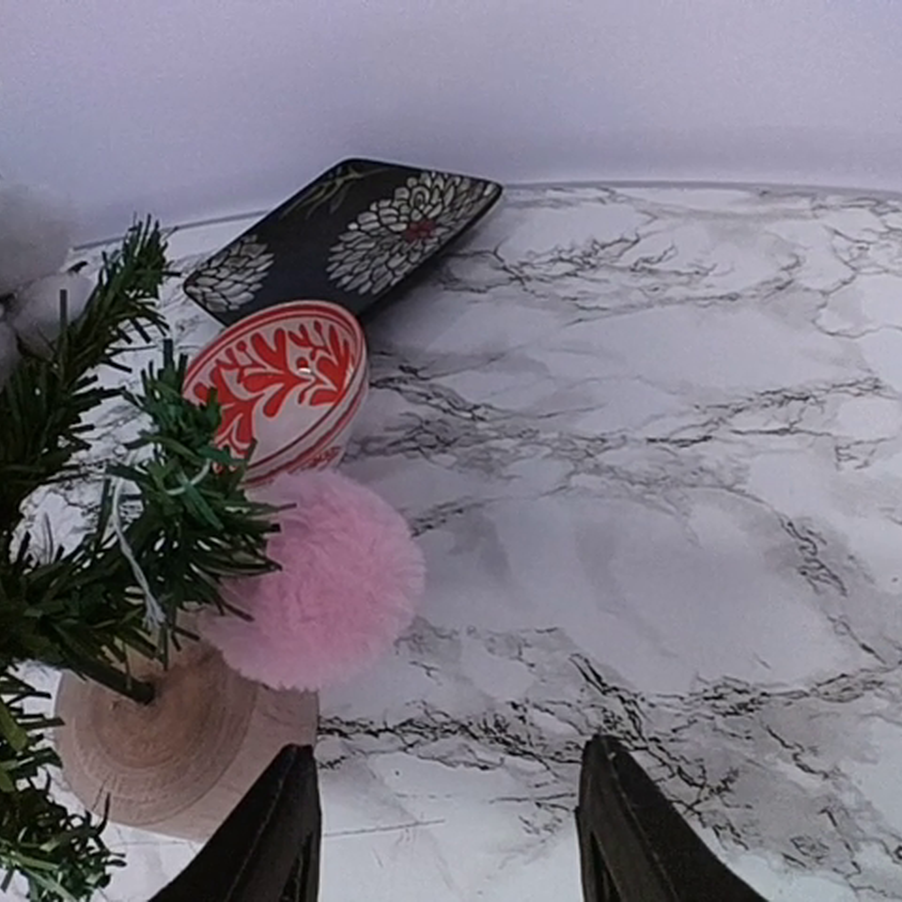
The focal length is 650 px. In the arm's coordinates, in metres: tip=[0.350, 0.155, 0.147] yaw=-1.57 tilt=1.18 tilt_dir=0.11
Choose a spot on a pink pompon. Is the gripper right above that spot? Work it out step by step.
Pink pompon: at (318, 583)
Going straight down, the gripper lands at: (557, 843)
Offset right in the picture ≈ -0.038 m
Offset up in the picture ≈ 0.053 m
Picture right, in the arm's axes = (cos(yaw), sin(yaw)) = (cos(-1.57), sin(-1.57)) = (0.001, -1.000)
Picture up, in the arm's axes = (-sin(yaw), cos(yaw)) = (1.000, 0.001)
Move = offset right × picture right + offset up × picture up = -0.038 × (0.001, -1.000) + 0.053 × (1.000, 0.001) = (0.053, 0.038) m
Goal = tip + move = (0.350, 0.155) + (0.053, 0.038) = (0.403, 0.193) m
Distance to move = √(0.053² + 0.038²) = 0.065 m
Lined up (within 0.02 m)? 0.065 ≥ 0.02, so no
